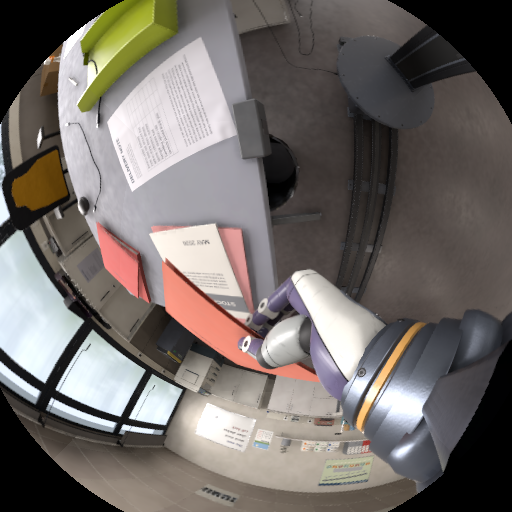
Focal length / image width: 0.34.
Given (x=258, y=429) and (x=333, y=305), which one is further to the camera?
(x=258, y=429)

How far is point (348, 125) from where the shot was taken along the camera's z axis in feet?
2.052

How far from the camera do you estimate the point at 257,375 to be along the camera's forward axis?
3.143m

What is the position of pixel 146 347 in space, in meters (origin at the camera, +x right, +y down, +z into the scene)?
(-1.867, 1.560, 2.258)

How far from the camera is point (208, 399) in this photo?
2.993 metres

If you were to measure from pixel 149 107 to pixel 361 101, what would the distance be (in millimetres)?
697

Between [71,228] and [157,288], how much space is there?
56.27 inches

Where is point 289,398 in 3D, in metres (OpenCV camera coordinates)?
(0.634, 2.695, 2.462)

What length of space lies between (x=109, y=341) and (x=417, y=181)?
139.35 inches

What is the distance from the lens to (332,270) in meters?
1.204

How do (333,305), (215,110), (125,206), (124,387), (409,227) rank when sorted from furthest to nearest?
(124,387), (409,227), (125,206), (215,110), (333,305)

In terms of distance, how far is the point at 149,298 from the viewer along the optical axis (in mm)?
642

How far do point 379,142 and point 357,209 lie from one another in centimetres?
41.3

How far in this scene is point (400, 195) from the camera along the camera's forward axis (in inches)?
28.84

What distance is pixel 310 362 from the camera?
2.365 metres

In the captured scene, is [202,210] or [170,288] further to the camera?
[202,210]

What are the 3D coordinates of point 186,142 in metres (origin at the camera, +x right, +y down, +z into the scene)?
(-0.116, -0.189, 0.230)

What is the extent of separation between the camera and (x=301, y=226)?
1.073 metres

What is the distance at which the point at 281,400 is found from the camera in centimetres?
245.2

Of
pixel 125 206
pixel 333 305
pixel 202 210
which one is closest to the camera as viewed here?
pixel 333 305

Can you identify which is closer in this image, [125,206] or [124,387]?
[125,206]

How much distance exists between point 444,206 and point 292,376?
1.353 metres

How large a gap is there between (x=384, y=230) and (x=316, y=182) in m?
0.522
